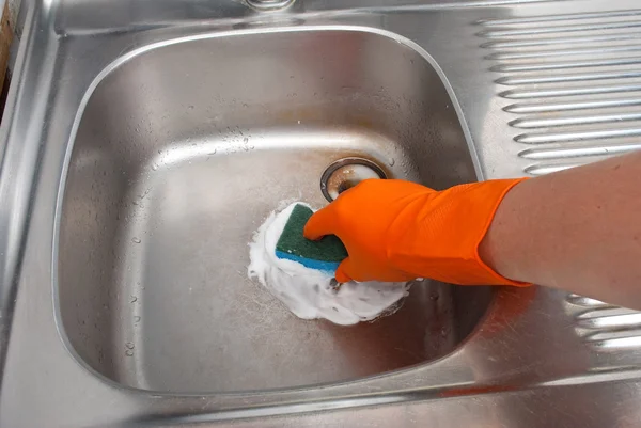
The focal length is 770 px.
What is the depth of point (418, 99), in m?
0.84
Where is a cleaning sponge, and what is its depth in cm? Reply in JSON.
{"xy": [308, 248], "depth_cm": 82.3}
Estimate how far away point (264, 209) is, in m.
0.87
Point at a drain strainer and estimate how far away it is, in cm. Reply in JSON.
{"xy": [347, 175], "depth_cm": 89.3}
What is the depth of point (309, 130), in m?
0.91
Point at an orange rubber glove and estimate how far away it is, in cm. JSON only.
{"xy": [413, 232], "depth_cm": 68.1}
